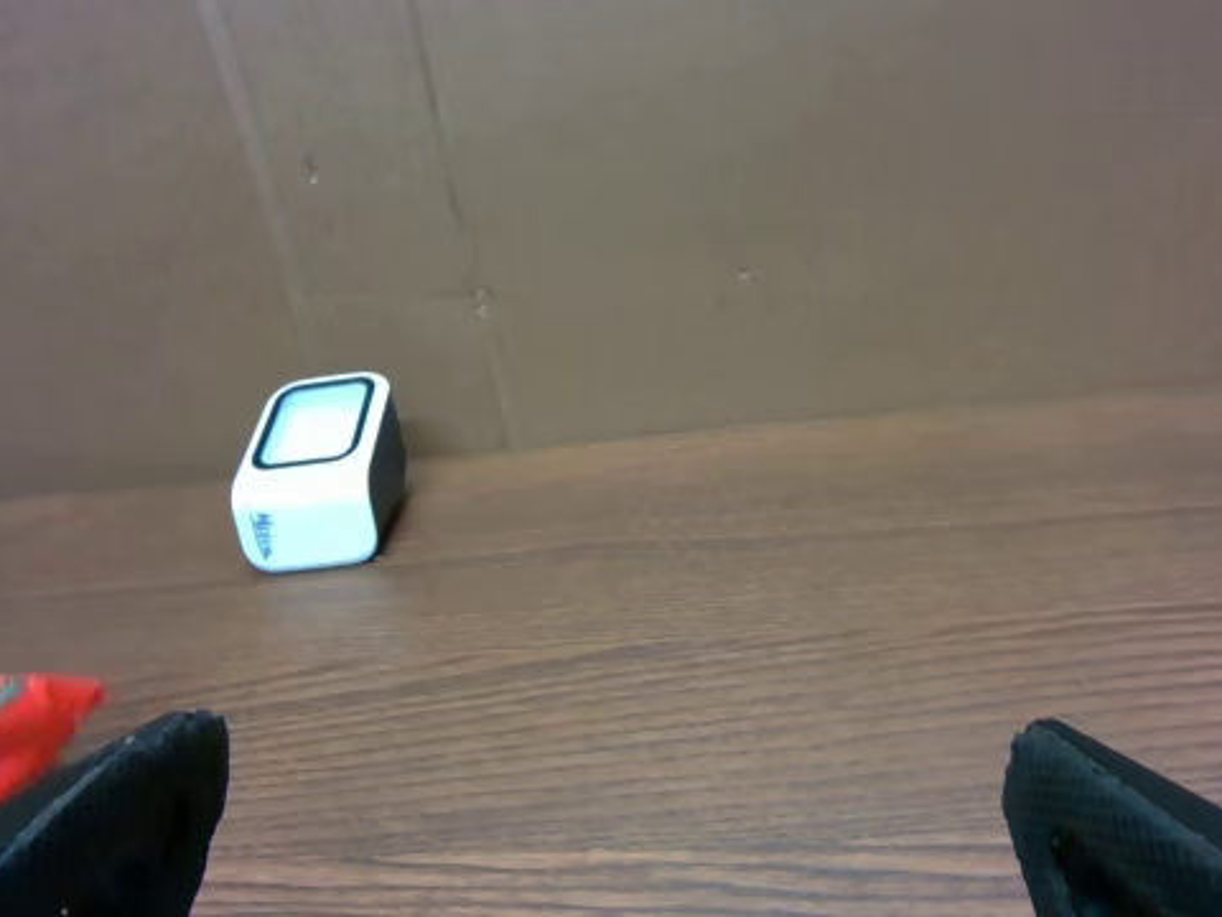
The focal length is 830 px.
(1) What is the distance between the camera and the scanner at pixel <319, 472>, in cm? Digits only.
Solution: 50.8
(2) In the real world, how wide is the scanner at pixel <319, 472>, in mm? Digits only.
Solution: 115
